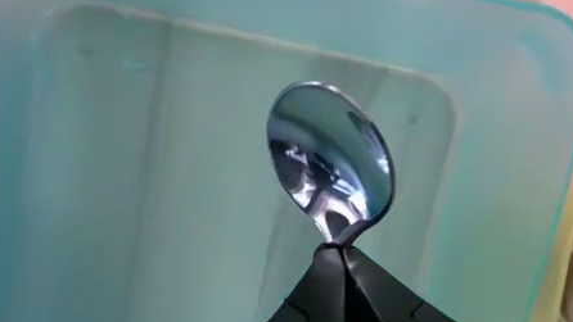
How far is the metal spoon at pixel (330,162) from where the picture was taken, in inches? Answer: Looks like 4 inches.
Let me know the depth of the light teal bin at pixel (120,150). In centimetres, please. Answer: Estimated at 17 centimetres.
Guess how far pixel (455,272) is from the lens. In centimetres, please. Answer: I'd estimate 17 centimetres.
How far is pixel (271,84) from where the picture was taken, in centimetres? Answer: Around 17 centimetres.
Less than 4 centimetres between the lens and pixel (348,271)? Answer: Nope
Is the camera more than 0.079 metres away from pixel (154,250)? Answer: Yep
